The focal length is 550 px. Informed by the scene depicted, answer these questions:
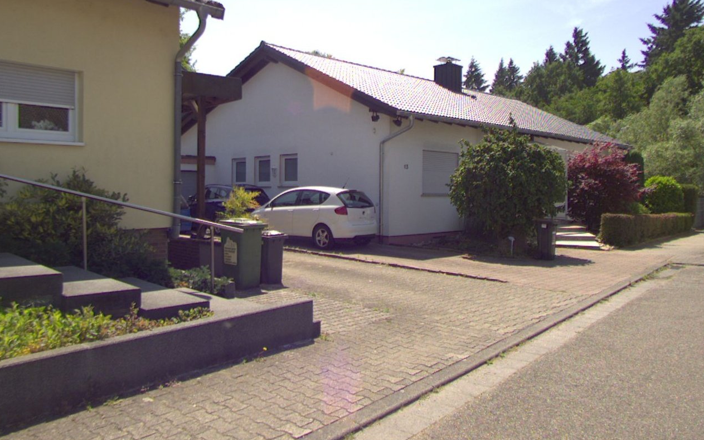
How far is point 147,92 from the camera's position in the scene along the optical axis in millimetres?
7775

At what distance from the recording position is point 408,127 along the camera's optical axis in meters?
15.1

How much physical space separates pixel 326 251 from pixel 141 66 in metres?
7.07

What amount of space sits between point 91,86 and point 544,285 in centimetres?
767

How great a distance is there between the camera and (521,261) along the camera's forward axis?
1271 centimetres

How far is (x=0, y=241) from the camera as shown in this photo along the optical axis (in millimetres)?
5742

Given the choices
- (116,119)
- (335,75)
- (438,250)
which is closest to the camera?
(116,119)

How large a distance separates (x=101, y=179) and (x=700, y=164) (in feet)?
208

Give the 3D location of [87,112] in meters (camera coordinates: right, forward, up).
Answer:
(-3.60, 7.15, 1.41)

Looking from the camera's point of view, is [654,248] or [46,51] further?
[654,248]

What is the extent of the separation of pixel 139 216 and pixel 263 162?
1215cm

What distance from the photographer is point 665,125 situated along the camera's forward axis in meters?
57.8

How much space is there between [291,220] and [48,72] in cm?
856

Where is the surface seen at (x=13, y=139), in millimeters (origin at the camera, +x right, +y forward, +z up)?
(-4229, 6476, 959)

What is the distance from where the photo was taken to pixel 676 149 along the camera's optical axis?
52.0 meters

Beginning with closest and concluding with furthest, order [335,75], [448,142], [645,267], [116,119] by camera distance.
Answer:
[116,119] → [645,267] → [335,75] → [448,142]

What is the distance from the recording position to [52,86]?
22.8ft

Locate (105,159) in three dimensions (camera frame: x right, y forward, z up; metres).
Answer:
(-3.42, 7.35, 0.81)

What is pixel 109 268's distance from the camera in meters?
6.25

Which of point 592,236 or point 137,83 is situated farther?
point 592,236

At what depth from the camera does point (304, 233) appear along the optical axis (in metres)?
14.6

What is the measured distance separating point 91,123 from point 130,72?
0.94 meters

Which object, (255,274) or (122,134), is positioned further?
(255,274)
